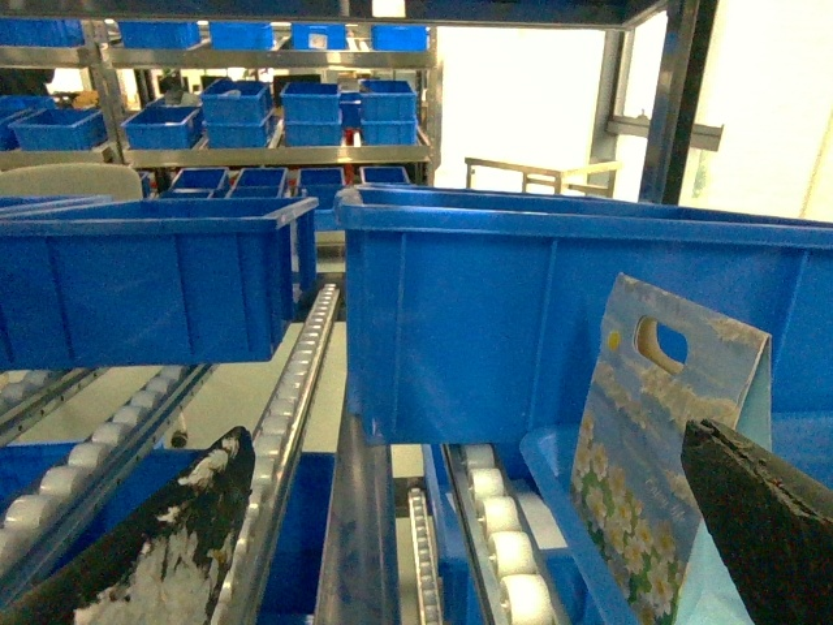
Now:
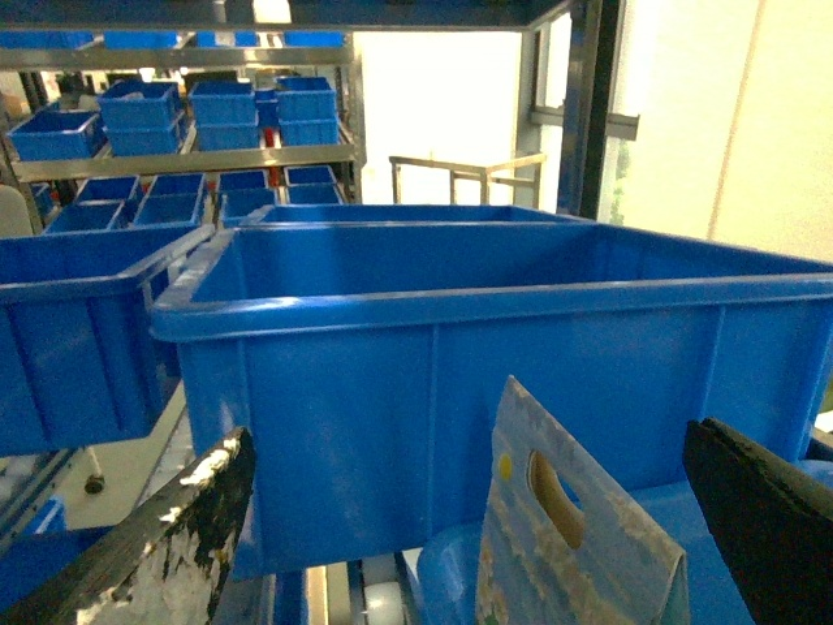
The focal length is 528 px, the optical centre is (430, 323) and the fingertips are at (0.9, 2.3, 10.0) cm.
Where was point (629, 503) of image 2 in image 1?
[726, 320]
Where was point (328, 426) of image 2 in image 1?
[460, 320]
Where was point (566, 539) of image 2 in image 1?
[669, 371]
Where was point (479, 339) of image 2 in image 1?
[589, 258]
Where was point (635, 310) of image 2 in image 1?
[728, 246]
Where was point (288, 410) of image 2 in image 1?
[431, 300]
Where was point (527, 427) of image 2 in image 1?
[637, 302]
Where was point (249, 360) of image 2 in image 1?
[407, 252]
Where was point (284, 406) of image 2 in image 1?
[428, 296]
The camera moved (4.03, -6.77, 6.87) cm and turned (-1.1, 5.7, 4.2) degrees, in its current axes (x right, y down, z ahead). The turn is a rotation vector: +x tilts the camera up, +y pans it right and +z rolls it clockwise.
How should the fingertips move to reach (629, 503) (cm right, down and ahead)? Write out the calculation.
Match in image 1: (726, 320)
Lens distortion: small
Without the rotation = (726, 320) rotated by (1.1, -5.7, -4.2) degrees = (659, 291)
Disparity in y = 291 − 503 = -212 px
Pixels from centre = 291 − 323 = -32 px
Depth = (focal length × move down − pixels from centre × move ahead) ÷ disparity = (528 × (-6.77) − (-32) × 6.87) ÷ (-212) = (-3574.56 − (-219.84)) ÷ (-212) = -3354.72 ÷ (-212) = 15.8 cm
Right of the camera = (x − centre x) × depth ÷ focal length = (629 − 430) × 15.8 ÷ 528 = 6.0 cm
Down from the camera = (y − centre y) × depth ÷ focal length = (503 − 323) × 15.8 ÷ 528 = 5.4 cm
From the fingertips = (right, down, depth) − fingertips = (6.0, 5.4, 15.8) − (0.9, 2.3, 10.0) = (5.1, 3.1, 5.8) cm
Is that point where the fingertips would close? no
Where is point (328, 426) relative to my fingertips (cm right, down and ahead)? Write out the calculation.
Match in image 1: (460, 320)
Lens distortion: small
Without the rotation = (460, 320) rotated by (1.1, -5.7, -4.2) degrees = (407, 310)
Disparity in y = 310 − 426 = -116 px
Pixels from centre = 310 − 323 = -13 px
Depth = (focal length × move down − pixels from centre × move ahead) ÷ disparity = (528 × (-6.77) − (-13) × 6.87) ÷ (-116) = (-3574.56 − (-89.31)) ÷ (-116) = -3485.25 ÷ (-116) = 30.0 cm
Right of the camera = (x − centre x) × depth ÷ focal length = (328 − 430) × 30.0 ÷ 528 = -5.8 cm
Down from the camera = (y − centre y) × depth ÷ focal length = (426 − 323) × 30.0 ÷ 528 = 5.9 cm
From the fingertips = (right, down, depth) − fingertips = (-5.8, 5.9, 30.0) − (0.9, 2.3, 10.0) = (-6.7, 3.6, 20.0) cm
Is that point where the fingertips would close? no
